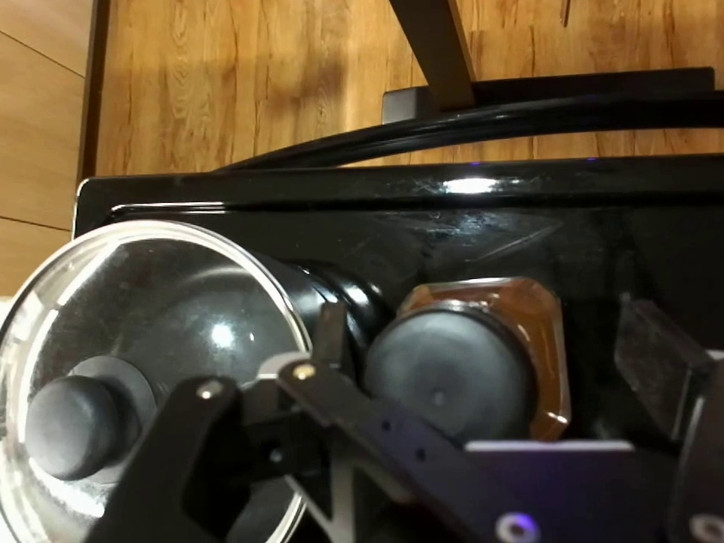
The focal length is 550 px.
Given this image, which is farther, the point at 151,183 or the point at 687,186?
the point at 151,183

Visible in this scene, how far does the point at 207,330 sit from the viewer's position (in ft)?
1.032

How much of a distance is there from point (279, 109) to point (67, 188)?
56.1 cm

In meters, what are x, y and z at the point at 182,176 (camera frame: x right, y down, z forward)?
(-0.128, -0.068, 0.401)

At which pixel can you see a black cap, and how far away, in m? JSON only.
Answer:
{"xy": [445, 374], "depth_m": 0.118}

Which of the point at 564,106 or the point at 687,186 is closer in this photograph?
the point at 687,186

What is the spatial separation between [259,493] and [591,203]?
245mm

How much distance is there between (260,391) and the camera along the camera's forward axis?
122mm

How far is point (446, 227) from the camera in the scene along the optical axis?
1.138 ft

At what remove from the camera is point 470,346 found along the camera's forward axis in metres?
0.118

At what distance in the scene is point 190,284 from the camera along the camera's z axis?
336mm

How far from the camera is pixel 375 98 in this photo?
1.353m

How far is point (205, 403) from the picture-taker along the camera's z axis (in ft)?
0.352

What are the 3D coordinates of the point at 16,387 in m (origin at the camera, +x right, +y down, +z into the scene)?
(-0.187, 0.063, 0.309)

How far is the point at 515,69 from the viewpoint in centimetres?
122.8

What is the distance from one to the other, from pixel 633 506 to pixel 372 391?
5.7 centimetres

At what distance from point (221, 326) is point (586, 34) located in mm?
1181

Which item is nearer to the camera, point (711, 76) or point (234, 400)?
point (234, 400)
